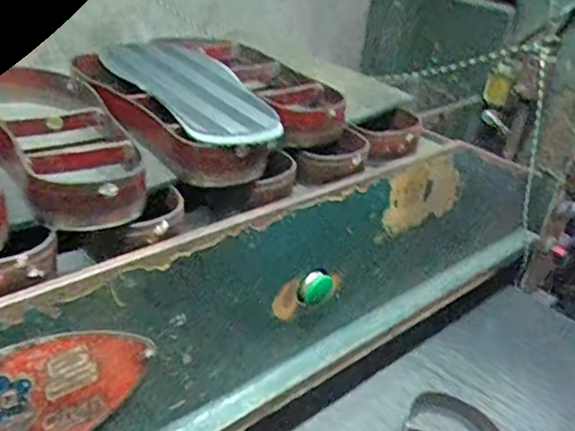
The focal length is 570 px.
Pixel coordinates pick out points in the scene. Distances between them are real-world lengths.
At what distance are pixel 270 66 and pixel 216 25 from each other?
3.302 feet

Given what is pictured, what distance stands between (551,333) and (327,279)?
1.470 feet

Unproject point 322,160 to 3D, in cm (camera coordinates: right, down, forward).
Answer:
(3.6, -5.7, 58.8)

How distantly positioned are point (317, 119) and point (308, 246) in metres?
0.128

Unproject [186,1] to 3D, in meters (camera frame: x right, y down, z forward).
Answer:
(-0.276, -0.584, 1.556)

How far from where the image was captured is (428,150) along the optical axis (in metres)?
0.679

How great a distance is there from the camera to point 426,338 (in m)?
0.803

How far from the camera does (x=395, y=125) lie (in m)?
0.703

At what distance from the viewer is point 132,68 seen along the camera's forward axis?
0.596m

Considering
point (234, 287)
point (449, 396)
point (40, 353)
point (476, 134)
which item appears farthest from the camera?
point (476, 134)

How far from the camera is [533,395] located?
76.5 centimetres

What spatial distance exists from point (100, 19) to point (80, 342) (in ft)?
4.289

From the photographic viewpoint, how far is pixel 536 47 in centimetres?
77.7

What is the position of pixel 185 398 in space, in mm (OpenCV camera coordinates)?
(-99, 177, 550)

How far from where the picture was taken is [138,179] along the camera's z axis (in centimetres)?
44.2

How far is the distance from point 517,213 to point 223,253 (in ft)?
1.768

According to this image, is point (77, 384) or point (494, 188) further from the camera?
point (494, 188)

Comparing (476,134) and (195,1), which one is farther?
(195,1)

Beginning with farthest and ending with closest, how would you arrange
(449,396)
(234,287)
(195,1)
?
(195,1), (449,396), (234,287)

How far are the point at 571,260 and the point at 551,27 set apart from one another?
3.746 ft

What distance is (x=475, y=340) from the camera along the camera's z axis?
83.5cm

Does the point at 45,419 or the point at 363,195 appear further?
the point at 363,195

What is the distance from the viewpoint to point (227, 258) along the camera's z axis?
0.504 meters
